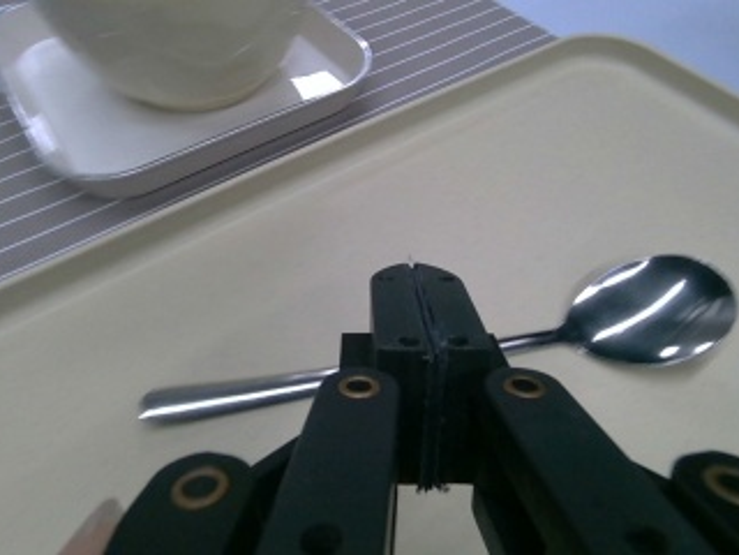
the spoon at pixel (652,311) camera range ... 0.17 m.
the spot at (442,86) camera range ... 0.25 m.
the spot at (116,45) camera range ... 0.18 m.
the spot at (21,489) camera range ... 0.13 m.
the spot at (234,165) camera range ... 0.21 m.
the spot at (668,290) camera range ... 0.17 m.
